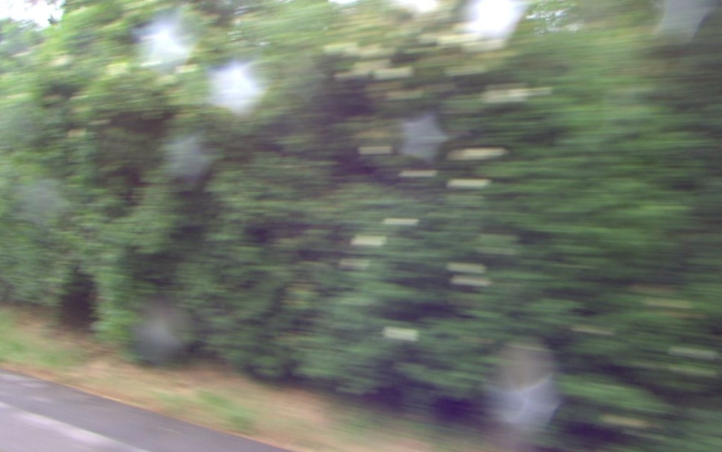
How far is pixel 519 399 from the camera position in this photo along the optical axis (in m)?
6.78

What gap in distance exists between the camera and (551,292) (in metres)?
6.27

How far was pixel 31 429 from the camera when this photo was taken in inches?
279

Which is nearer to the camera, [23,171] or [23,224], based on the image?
[23,171]

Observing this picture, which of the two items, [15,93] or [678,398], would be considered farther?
[15,93]

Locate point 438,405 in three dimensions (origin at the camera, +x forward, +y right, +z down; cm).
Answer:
(793, 86, 189)

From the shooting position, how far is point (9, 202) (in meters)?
13.7

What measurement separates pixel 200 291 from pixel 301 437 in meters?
2.56

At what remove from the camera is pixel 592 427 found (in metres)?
6.91

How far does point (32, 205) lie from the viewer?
12592 mm

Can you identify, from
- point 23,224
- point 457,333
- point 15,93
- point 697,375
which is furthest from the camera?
point 23,224

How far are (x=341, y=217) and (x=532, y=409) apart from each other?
2778mm

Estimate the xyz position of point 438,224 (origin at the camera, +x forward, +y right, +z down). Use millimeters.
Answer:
(6892, 724, -7)

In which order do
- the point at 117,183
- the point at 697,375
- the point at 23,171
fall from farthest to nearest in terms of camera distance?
the point at 23,171 > the point at 117,183 > the point at 697,375

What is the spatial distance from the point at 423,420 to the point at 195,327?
388cm

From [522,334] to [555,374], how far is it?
45cm

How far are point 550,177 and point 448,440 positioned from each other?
2893mm

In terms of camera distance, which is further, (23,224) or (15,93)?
(23,224)

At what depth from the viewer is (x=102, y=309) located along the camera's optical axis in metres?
12.1

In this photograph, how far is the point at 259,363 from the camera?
938 cm

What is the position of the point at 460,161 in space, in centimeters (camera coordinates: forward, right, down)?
(654, 87, -53)

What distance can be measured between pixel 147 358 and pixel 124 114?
11.7ft

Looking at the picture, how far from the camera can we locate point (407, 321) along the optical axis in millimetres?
7231
